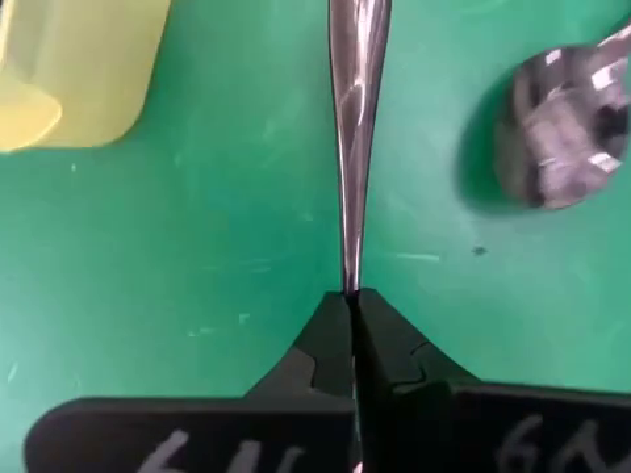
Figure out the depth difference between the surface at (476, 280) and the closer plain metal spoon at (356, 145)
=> Approximately 4 centimetres.
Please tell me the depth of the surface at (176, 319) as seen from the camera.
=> I'd estimate 14 centimetres.
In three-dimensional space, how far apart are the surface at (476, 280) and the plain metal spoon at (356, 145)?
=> I'd say 6 centimetres.
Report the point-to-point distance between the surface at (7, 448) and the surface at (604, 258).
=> roughly 21 centimetres
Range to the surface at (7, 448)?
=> I'd estimate 14 centimetres.
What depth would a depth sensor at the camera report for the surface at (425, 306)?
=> 14 centimetres or so.
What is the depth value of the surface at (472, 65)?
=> Around 13 centimetres.
